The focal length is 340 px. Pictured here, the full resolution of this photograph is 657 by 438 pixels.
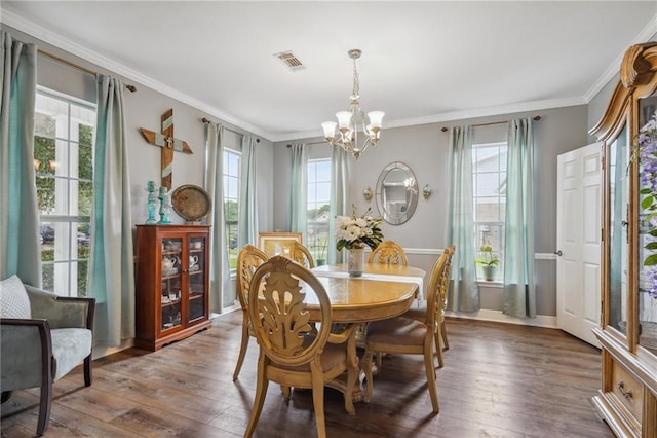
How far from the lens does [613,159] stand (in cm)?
210

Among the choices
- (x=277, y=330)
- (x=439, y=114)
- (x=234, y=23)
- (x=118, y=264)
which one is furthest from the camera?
(x=439, y=114)

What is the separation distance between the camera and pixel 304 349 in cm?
183

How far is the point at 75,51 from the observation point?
2842 mm

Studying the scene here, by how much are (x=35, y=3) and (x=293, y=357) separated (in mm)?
2904

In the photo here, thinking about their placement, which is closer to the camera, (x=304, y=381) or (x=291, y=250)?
(x=304, y=381)

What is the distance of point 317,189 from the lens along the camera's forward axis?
5.42m

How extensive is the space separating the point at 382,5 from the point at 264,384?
251 centimetres

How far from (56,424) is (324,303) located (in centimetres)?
185

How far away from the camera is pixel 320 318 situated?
1762 mm

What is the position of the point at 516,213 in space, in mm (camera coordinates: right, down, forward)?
(2296, -69, 4090)

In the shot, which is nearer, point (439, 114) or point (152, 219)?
point (152, 219)

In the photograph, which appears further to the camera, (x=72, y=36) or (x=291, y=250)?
(x=291, y=250)

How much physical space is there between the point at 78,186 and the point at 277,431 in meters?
2.68

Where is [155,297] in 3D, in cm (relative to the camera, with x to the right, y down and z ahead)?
(-165, 75, 319)

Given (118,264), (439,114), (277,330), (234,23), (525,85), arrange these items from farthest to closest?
1. (439,114)
2. (525,85)
3. (118,264)
4. (234,23)
5. (277,330)

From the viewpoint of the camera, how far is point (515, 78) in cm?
343

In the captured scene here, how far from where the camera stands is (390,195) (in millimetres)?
4898

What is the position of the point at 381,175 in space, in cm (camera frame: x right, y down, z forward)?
(78, -64, 495)

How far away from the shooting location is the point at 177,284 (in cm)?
351

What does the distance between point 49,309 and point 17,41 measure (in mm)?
1945

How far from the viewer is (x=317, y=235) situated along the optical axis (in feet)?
17.7

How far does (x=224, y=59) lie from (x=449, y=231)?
10.9 feet
